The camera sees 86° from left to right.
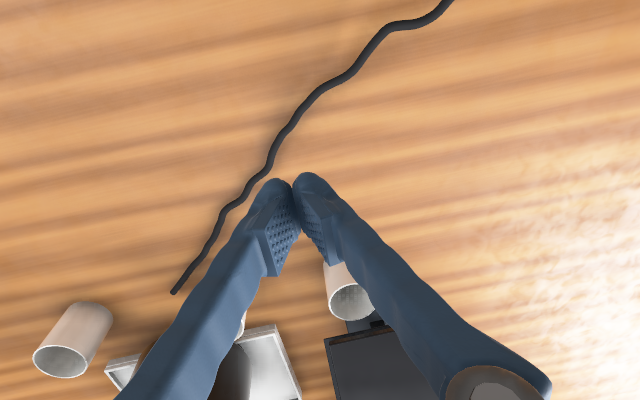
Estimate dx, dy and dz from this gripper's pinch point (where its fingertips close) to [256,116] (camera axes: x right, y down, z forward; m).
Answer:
(-0.067, -0.105, 0.250)

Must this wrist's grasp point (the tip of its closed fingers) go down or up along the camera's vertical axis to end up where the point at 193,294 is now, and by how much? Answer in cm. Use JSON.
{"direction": "down", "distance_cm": 2.9}

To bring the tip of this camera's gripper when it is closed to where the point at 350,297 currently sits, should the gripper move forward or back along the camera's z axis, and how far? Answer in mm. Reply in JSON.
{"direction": "forward", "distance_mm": 352}

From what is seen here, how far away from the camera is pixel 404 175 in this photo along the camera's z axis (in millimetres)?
482

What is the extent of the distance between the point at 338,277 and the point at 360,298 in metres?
0.07

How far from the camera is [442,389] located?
0.07 metres

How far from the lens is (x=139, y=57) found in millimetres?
385

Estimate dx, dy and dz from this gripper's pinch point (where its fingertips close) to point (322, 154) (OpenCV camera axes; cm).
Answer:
(1.6, -6.2, 28.0)

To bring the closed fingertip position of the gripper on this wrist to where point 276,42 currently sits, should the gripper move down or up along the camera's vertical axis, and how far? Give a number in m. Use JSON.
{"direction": "up", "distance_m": 0.180}

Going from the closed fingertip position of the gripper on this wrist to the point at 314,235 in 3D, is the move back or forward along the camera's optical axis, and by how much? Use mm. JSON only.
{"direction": "back", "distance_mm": 22}

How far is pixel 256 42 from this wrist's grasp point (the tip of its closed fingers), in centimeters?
28.4

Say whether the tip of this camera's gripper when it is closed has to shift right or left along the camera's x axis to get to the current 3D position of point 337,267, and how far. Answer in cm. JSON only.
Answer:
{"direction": "right", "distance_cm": 3.8}

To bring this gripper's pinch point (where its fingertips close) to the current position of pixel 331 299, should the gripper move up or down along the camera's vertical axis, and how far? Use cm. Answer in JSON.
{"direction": "down", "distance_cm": 14.6}

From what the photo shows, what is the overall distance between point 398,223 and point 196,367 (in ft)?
1.48

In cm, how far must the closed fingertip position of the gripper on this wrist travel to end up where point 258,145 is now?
28.5

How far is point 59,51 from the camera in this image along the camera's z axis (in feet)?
1.23

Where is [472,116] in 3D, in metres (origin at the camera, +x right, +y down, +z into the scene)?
(0.201, -0.110, 0.450)

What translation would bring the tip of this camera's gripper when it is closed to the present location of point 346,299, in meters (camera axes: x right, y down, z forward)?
(0.053, 0.152, 0.349)

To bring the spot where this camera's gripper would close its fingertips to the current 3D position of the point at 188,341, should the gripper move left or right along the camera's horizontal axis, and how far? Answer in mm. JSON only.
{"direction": "left", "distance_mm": 24}

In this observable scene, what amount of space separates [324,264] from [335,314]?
8.0 cm
